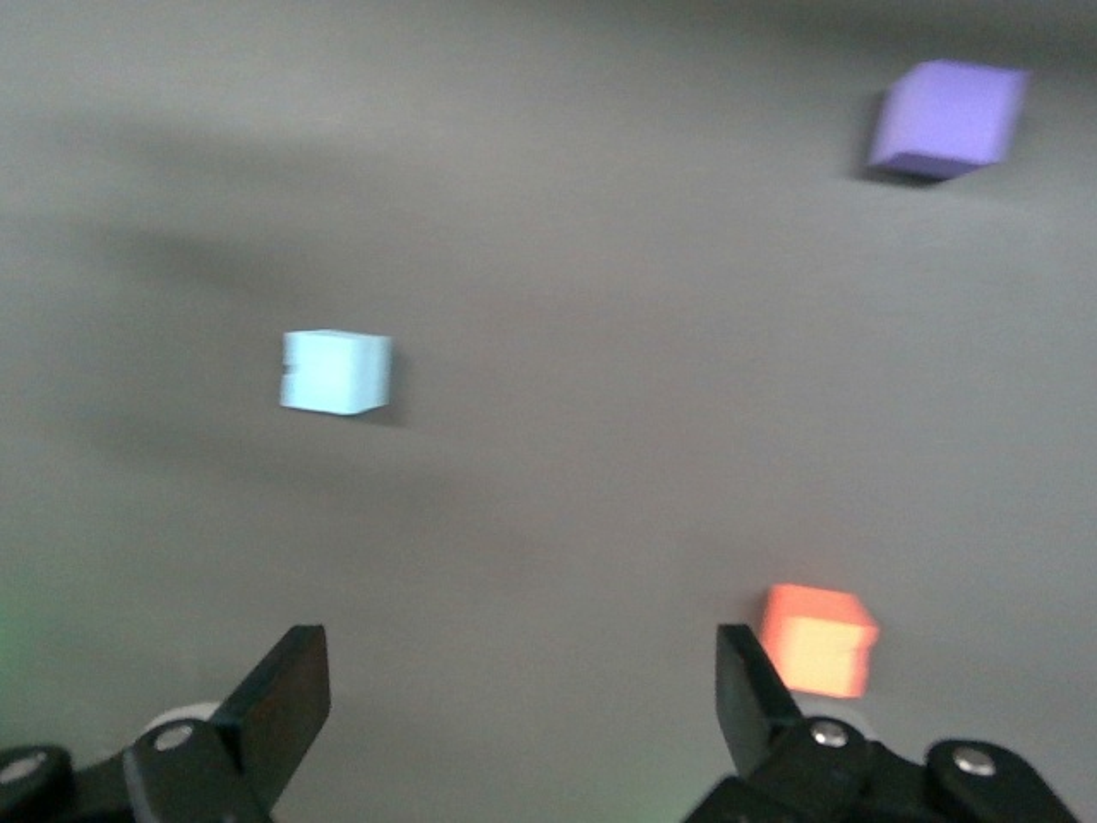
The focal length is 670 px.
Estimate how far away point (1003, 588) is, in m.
0.555
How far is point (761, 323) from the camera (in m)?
0.544
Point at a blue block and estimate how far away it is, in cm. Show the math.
Pixel: (336, 369)
Opposite edges: (286, 369), (387, 375)
Size in the image = √((387 - 286)² + (375 - 369)²) = 101 px
Physical size ≈ 8.5 cm
Distance = focal length · physical size / size in the image = 670 · 8.5 / 101 = 56.4 cm
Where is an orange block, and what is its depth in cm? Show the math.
Pixel: (820, 633)
Opposite edges: (811, 691), (826, 591)
Size in the image = √((826 - 811)² + (691 - 591)²) = 101 px
Physical size ≈ 8.3 cm
Distance = focal length · physical size / size in the image = 670 · 8.3 / 101 = 55.1 cm
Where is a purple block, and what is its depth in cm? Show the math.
Pixel: (950, 112)
Opposite edges: (938, 179), (959, 62)
Size in the image = √((959 - 938)² + (179 - 62)²) = 119 px
Physical size ≈ 8.0 cm
Distance = focal length · physical size / size in the image = 670 · 8.0 / 119 = 45.0 cm
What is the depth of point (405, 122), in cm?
55.4
